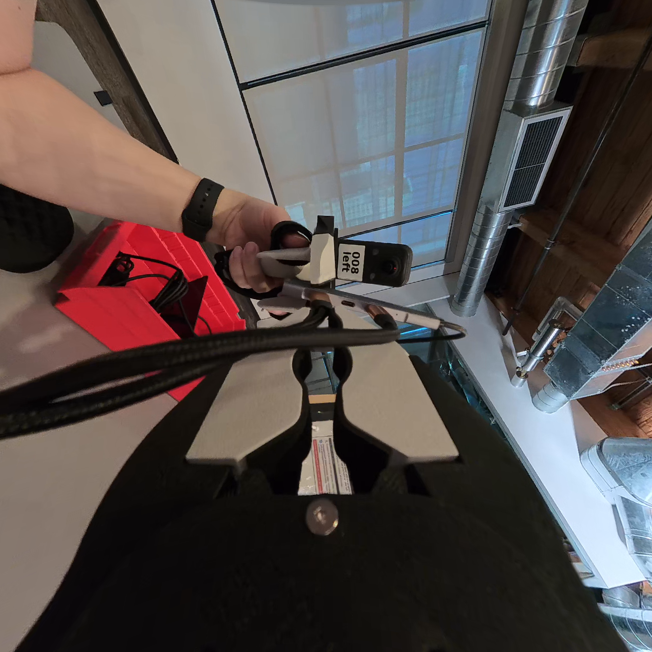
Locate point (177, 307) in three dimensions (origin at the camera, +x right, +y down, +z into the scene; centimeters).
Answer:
(-25.7, -3.3, 47.5)

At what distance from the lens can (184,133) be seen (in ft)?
7.559

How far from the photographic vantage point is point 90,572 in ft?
0.153

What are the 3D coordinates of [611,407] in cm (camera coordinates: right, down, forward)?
(269.9, 77.3, 259.0)

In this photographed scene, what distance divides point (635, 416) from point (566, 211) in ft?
6.436

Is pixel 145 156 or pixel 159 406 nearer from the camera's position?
pixel 145 156

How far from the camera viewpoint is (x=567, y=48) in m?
1.727

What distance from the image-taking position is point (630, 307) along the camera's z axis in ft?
5.274

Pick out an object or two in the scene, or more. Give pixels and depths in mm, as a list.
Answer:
- red bin (116, 310): 314 mm
- hub (356, 303): 174 mm

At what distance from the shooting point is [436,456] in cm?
6.4

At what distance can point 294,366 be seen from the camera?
0.309 feet

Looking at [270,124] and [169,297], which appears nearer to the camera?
[169,297]

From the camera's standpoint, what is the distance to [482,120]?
8.505 feet

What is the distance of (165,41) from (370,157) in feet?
5.920

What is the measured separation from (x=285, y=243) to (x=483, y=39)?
10.889 feet

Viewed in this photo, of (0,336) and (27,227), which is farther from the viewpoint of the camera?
(27,227)

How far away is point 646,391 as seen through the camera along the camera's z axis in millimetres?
2303

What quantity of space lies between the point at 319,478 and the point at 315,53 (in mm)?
2913
